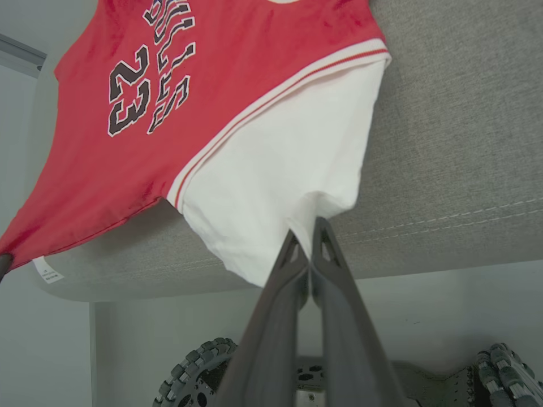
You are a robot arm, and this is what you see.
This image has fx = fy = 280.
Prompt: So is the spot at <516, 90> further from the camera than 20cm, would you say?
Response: No

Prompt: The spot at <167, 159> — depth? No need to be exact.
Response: 23cm or so.

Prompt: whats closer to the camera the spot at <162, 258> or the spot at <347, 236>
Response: Pretty sure it's the spot at <347, 236>.

